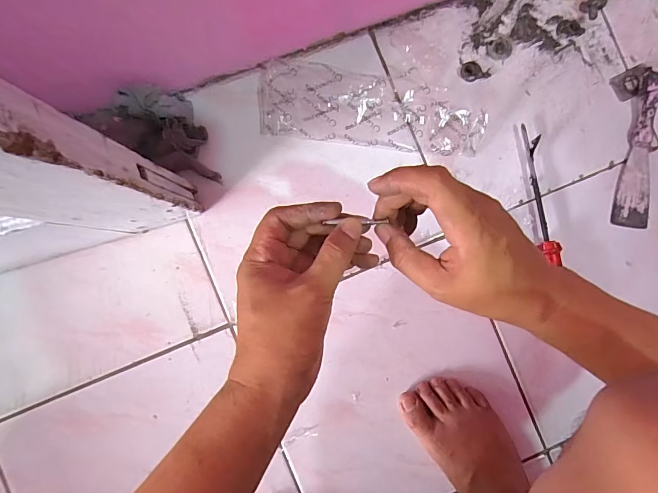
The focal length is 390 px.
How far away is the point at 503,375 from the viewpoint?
1.560ft

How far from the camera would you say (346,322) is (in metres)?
0.478

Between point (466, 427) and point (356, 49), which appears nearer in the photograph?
point (466, 427)

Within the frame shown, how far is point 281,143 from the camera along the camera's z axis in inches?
19.11

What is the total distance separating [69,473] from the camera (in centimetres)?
47.5

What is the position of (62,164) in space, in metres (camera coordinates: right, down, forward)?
(-0.154, -0.048, 0.240)

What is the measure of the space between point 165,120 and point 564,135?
48.9 cm

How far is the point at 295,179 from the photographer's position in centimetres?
48.1

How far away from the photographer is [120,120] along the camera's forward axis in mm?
444

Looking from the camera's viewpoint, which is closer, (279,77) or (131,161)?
(131,161)

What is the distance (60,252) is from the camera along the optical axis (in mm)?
478

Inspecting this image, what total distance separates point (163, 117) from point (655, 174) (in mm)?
613

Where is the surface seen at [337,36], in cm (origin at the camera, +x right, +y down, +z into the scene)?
(1.3, -26.4, 48.9)

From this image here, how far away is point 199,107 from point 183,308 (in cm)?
24.5

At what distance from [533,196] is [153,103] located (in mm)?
457

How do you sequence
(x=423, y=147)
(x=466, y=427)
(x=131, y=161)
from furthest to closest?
(x=423, y=147), (x=466, y=427), (x=131, y=161)

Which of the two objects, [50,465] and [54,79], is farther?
[50,465]

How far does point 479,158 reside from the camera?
1.584 feet

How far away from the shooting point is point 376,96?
18.34 inches

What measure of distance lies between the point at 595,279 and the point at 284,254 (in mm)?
419

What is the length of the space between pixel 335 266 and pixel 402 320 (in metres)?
0.254

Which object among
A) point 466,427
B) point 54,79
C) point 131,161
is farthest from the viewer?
point 466,427

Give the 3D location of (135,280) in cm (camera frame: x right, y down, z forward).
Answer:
(-22.6, 4.0, 47.9)
